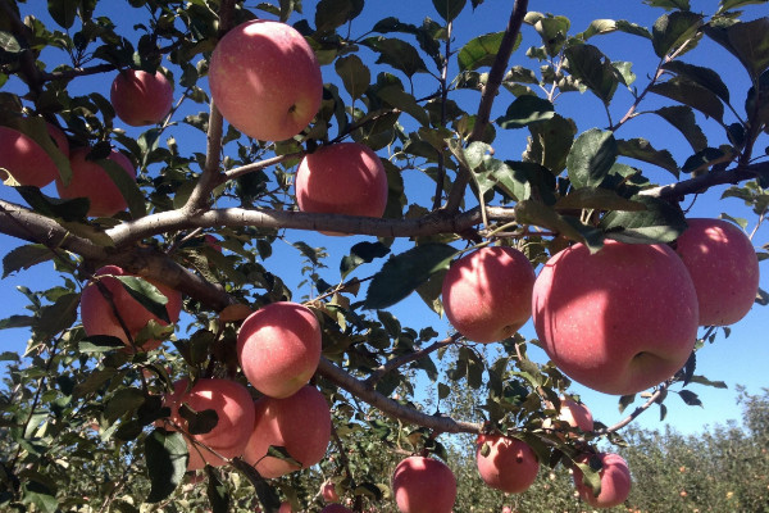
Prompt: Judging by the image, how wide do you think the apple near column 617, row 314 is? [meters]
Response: ~0.086 m

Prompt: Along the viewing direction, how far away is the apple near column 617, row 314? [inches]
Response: ~13.8 in

